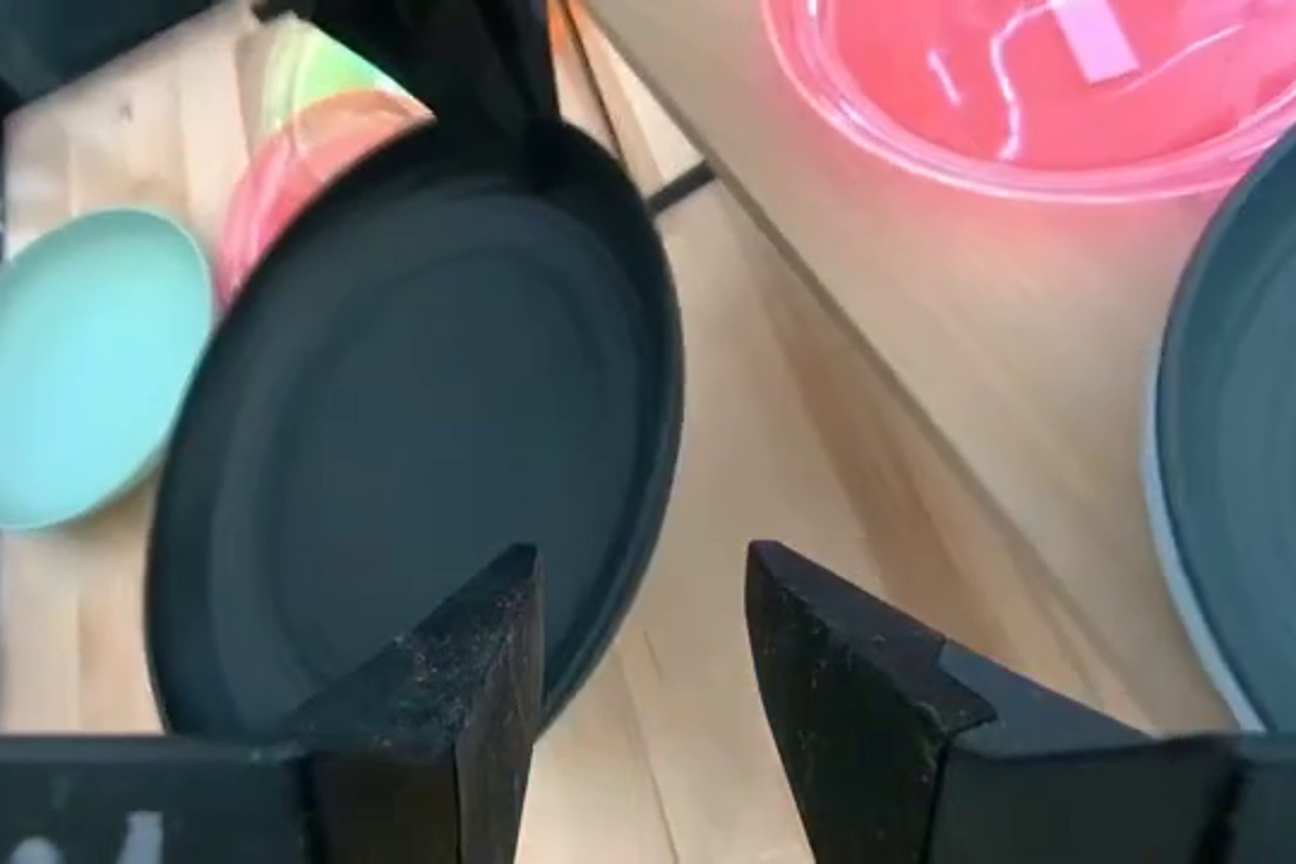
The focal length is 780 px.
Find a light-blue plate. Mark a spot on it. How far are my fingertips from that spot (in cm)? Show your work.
Where the fingertips would meet: pixel (656, 568), depth ≈ 10.9 cm
Light-blue plate: pixel (75, 344), depth ≈ 47.3 cm
Forward = object depth - fingertip depth = 47.3 - 10.9 = 36.4 cm
Right of the fingertips ≈ -31.9 cm
Down from the fingertips ≈ -7.4 cm
Straight-line distance = √(forward² + right² + down²) = √(36.4² + (-31.9)² + (-7.4)²) = 49.0 cm
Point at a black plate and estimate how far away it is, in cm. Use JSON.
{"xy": [433, 411], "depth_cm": 22.2}
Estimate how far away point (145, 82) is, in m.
0.55
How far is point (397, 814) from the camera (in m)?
0.04
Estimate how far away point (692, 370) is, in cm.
36.3
